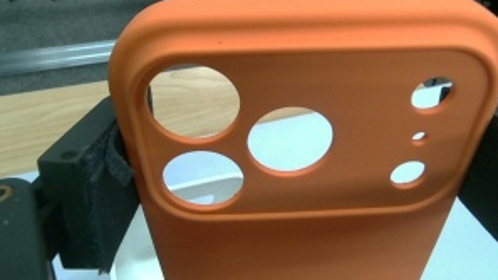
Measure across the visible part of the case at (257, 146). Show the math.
True size ≈ 7.5 cm
Edges: (126, 146), (477, 146)
Size in the image = 477 - 126 = 351 px
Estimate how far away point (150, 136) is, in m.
0.075
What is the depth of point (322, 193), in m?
0.084
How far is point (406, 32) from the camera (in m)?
0.065
